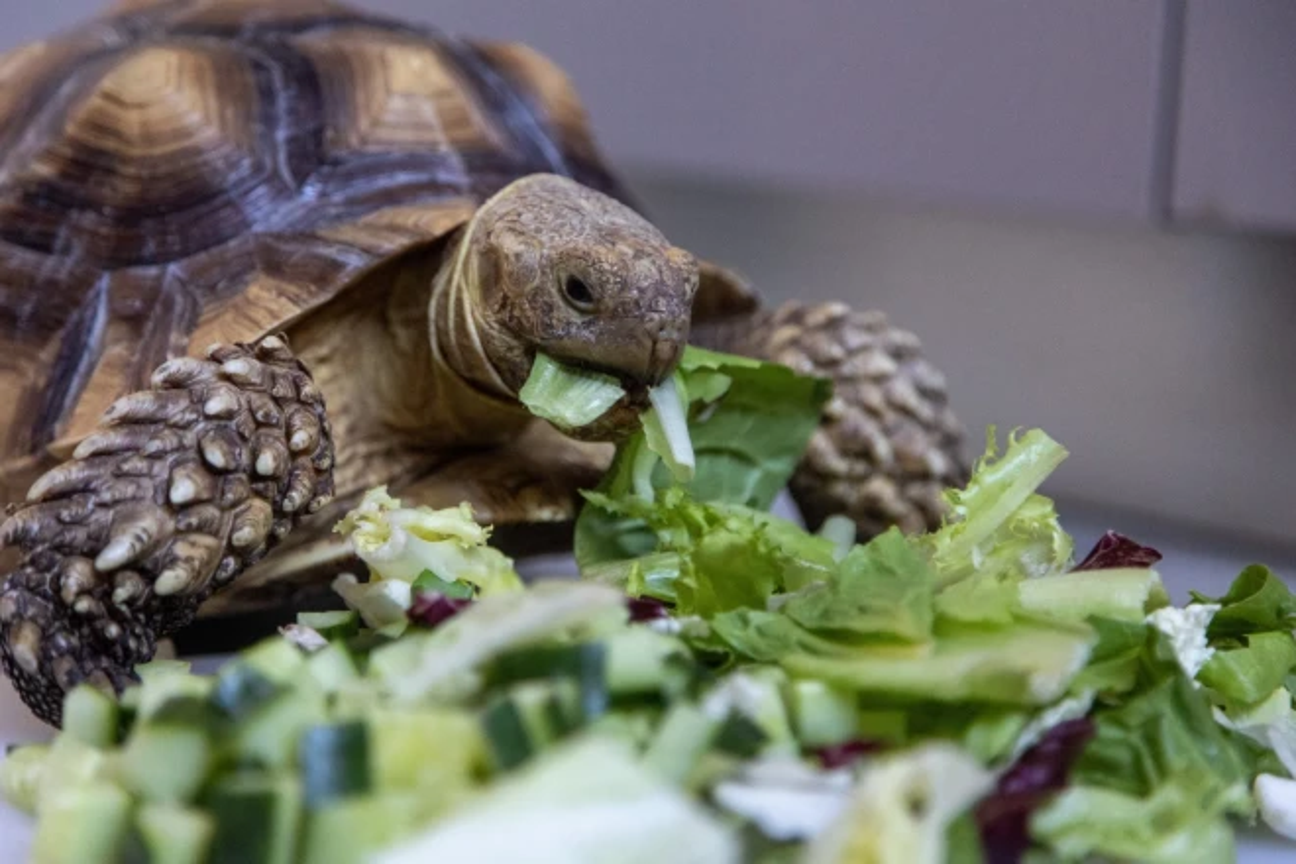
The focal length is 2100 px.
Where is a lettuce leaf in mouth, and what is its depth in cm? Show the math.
Pixel: (723, 444)
Opposite edges: (576, 544), (811, 378)
Size in pixels = √((811 − 576)² + (544 − 378)²) = 288 px
Physical size ≈ 7.0 cm
Depth = focal length × physical size / size in pixels = 2100 × 7.0 / 288 = 51.0 cm
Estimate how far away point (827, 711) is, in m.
0.344
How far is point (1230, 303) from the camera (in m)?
0.596
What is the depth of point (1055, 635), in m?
0.352
